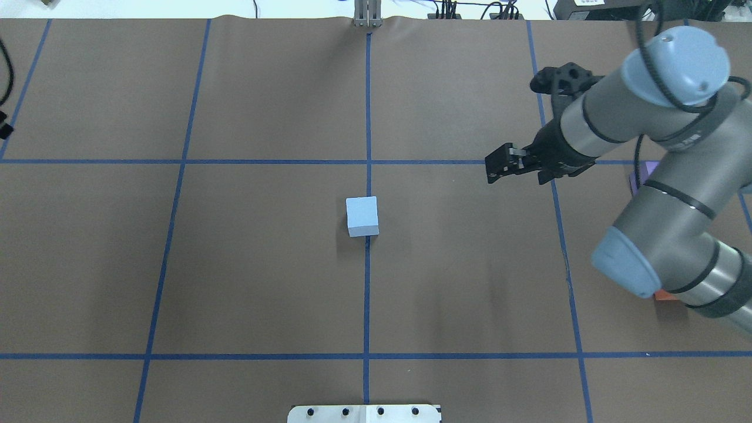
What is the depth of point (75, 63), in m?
0.98
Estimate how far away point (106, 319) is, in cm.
77.0
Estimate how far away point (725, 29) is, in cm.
104.0
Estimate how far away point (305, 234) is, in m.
0.84
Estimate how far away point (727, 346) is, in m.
0.77
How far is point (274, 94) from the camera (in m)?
0.96
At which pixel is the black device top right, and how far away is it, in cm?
(564, 10), 115.0 cm
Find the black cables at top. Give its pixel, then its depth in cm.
(444, 10), 113.1 cm
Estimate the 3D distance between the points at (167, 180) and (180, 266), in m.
0.20
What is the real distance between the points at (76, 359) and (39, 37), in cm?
78.9
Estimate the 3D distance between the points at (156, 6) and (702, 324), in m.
1.56
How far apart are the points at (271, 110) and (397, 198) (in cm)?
35.6
